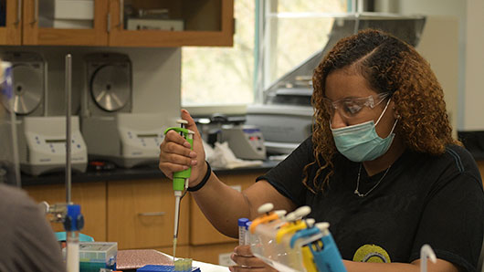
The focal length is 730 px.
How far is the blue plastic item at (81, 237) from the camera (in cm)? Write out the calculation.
Opposite edges: (55, 237), (92, 237)
Real size ~ 10.0 cm
Apparent size = 92 - 55 = 37 px
Distance from the camera = focal length * real size / apparent size = 730 * 10.0 / 37 = 197.3 cm
